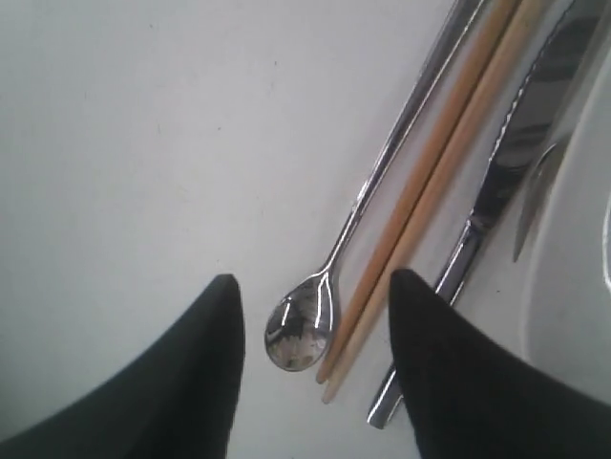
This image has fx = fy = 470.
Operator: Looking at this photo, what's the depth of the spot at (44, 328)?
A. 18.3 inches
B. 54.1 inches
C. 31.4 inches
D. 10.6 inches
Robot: D
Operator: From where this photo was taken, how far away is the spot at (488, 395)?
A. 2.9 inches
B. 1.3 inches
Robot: A
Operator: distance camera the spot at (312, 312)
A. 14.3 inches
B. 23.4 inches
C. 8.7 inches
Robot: C
